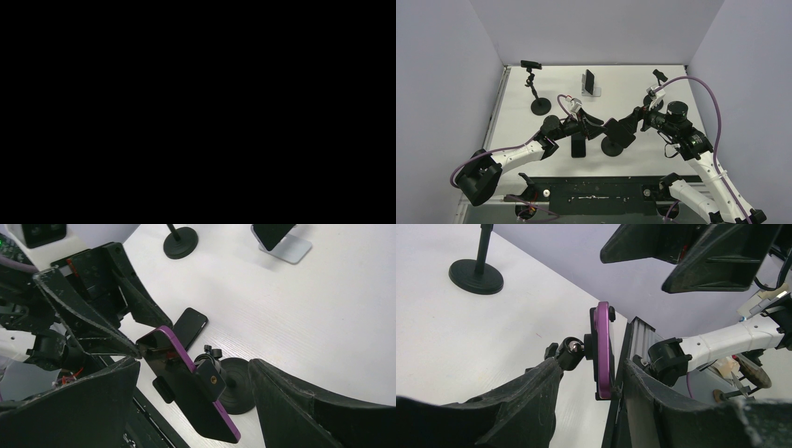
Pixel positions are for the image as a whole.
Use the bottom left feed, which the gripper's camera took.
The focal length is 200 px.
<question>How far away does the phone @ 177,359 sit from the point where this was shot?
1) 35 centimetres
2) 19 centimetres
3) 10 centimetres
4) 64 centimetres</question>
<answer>2</answer>
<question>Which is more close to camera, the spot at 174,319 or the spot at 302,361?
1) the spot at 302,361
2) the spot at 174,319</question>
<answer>1</answer>
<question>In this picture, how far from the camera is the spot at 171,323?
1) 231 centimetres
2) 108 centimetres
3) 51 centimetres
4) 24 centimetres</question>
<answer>4</answer>
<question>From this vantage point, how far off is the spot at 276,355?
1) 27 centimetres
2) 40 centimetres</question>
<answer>2</answer>
